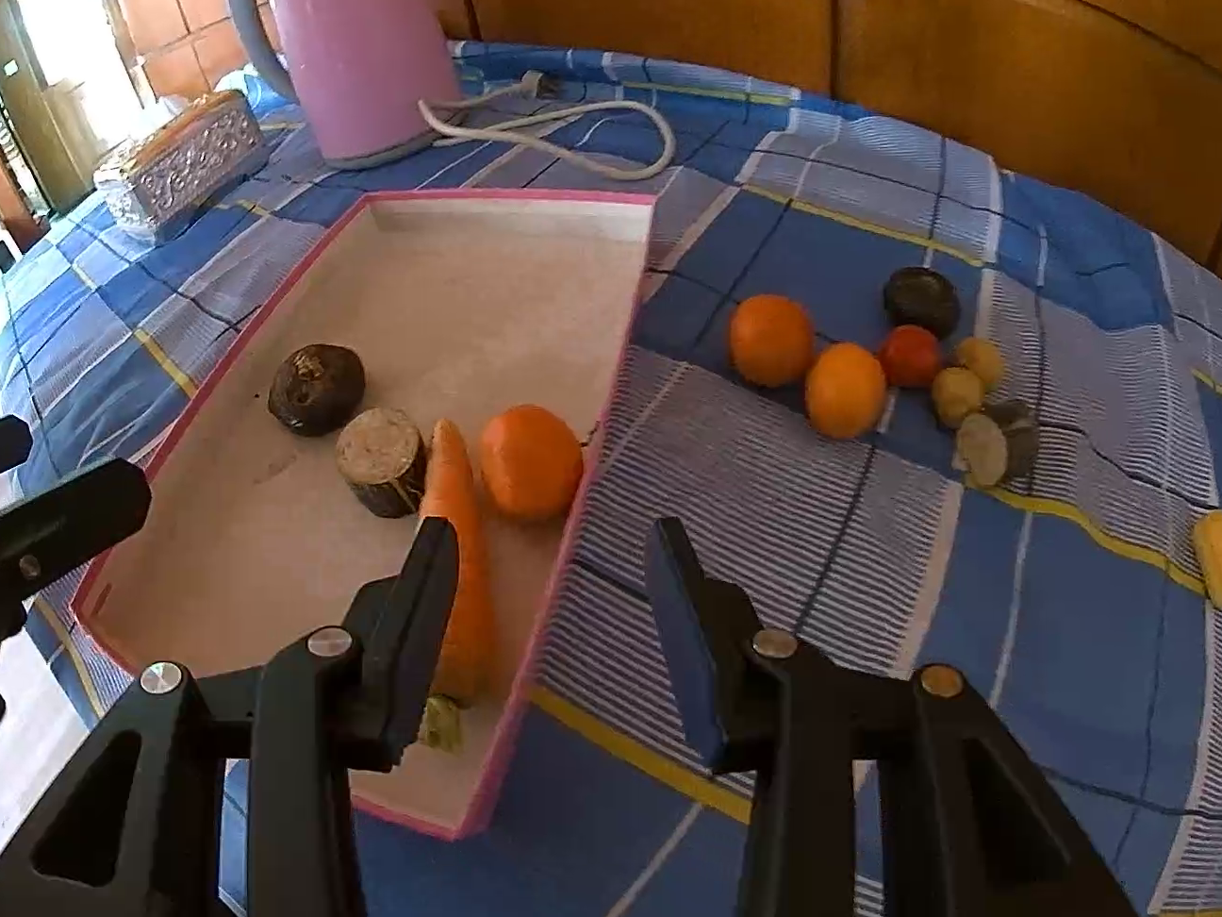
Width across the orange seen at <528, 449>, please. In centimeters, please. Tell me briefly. For the orange seen at <528, 449>, the width is 3.5 cm.
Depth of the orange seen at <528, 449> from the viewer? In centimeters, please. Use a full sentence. Looking through the camera, the orange seen at <528, 449> is about 19.1 cm away.
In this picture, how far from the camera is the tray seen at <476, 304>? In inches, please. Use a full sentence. From where the picture was taken, the tray seen at <476, 304> is about 11.8 in away.
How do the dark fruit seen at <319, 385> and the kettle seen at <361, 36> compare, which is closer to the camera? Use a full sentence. Comparing the dark fruit seen at <319, 385> with the kettle seen at <361, 36>, the nearer to the camera is the dark fruit.
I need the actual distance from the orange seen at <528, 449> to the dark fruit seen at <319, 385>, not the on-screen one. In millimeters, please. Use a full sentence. From the orange seen at <528, 449> to the dark fruit seen at <319, 385> it is 109 mm.
